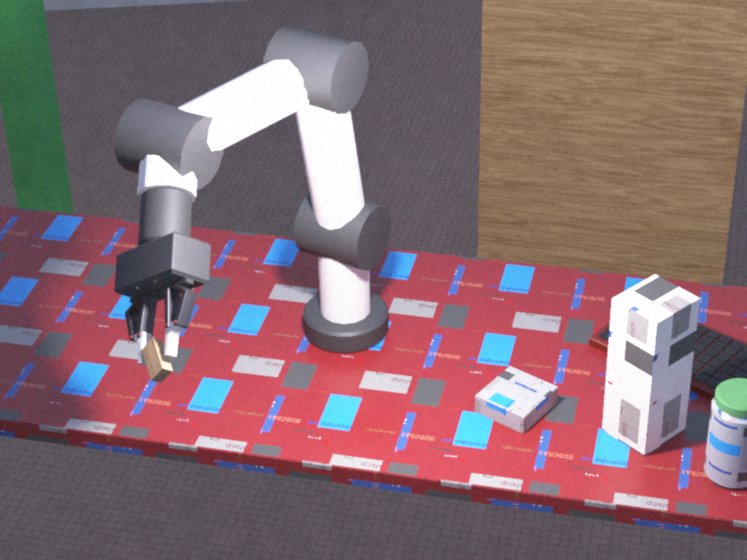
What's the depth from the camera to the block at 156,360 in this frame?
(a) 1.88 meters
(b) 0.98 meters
a
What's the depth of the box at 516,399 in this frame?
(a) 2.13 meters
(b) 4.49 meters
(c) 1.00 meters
a
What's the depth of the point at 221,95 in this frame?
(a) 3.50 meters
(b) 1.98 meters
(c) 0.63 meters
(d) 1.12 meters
b
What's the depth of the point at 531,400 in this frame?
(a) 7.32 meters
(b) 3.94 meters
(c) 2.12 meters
c
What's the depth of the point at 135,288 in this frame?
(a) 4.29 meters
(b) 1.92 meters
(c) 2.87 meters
b
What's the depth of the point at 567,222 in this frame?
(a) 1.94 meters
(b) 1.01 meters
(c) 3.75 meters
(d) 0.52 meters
c
